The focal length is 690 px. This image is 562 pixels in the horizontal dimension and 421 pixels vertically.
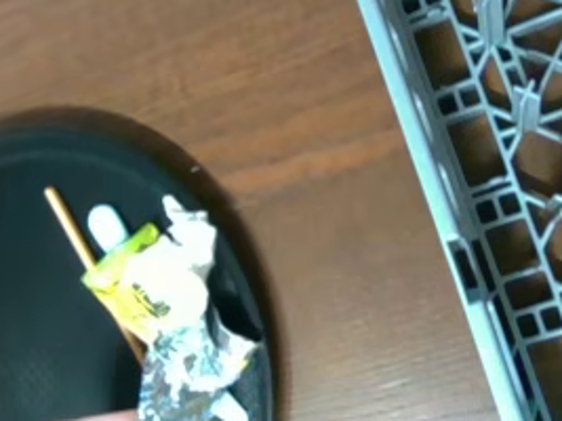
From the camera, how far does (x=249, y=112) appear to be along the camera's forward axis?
1.488 ft

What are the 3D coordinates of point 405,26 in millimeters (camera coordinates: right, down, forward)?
(73, -108, 391)

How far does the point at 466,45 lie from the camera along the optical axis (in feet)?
1.285

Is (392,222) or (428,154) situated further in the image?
(392,222)

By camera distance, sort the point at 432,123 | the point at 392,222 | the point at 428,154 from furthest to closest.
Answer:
the point at 392,222
the point at 432,123
the point at 428,154

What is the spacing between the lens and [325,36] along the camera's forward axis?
43.9cm

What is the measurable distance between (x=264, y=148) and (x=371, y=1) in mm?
144

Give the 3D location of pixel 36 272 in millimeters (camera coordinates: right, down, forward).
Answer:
(-170, 43, 494)

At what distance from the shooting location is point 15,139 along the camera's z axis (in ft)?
1.624

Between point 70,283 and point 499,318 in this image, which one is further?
point 70,283

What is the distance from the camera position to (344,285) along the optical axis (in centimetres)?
42.6

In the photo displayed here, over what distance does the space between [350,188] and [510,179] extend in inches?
3.92

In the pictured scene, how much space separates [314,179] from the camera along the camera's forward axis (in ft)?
1.430

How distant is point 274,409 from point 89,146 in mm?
215

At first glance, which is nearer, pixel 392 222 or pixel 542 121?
pixel 542 121

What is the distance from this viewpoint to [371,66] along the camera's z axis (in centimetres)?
42.7

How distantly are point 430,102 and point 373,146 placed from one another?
59mm

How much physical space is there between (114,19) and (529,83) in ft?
0.954

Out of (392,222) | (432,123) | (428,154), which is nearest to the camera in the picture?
(428,154)

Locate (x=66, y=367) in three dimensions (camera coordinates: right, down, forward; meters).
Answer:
(-0.145, 0.106, 0.482)

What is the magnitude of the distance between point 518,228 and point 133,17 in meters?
0.300

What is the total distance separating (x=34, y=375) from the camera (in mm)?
490

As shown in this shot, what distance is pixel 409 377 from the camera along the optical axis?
0.409 metres
